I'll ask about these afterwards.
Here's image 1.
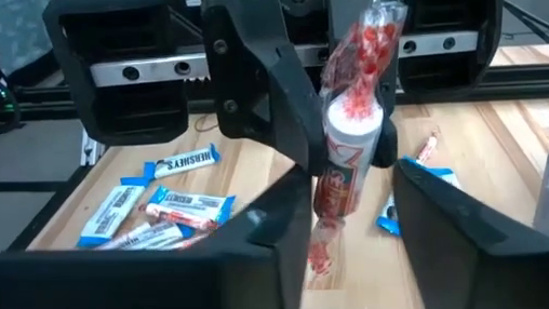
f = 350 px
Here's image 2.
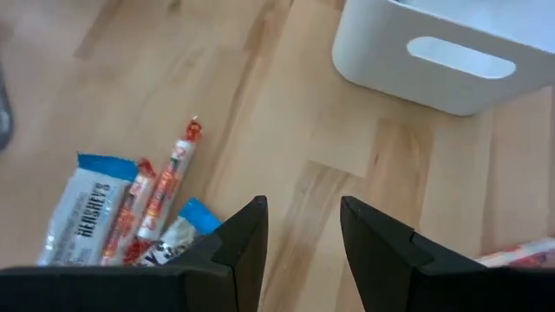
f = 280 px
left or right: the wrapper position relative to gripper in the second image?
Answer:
left
